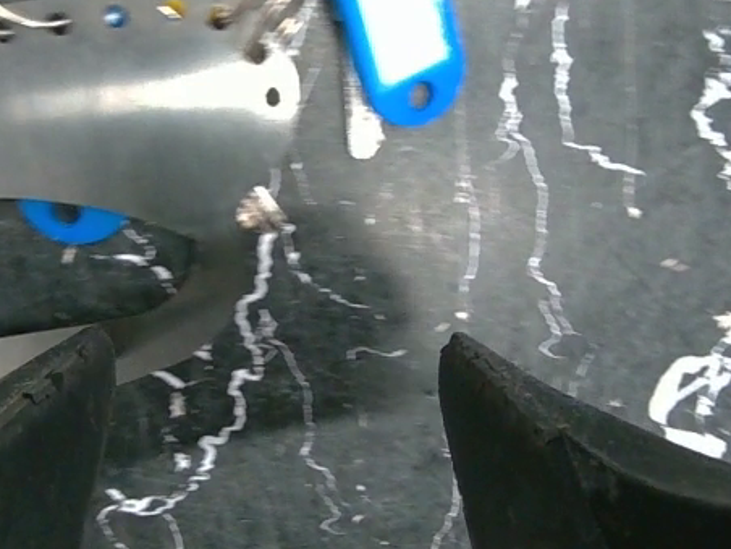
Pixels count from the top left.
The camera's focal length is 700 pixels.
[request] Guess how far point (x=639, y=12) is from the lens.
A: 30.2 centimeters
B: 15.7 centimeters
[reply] B
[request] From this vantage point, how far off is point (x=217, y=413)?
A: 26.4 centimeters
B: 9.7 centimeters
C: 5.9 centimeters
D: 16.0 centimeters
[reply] D
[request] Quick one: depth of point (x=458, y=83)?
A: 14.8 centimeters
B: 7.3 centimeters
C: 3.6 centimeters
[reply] A
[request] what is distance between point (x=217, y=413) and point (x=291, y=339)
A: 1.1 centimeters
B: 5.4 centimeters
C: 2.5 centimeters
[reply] C
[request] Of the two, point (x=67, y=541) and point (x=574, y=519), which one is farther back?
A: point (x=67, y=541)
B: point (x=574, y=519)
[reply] A
